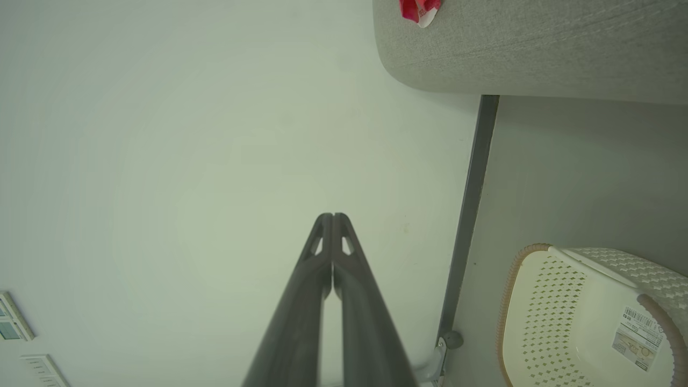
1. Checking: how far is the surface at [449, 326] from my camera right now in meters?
0.912 m
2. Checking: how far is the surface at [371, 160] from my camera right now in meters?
0.632 m
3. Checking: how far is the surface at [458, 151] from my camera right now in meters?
0.658 m
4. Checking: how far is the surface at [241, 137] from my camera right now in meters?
0.564 m
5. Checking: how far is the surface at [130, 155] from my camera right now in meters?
0.540 m
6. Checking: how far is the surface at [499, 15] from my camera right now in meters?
0.174 m
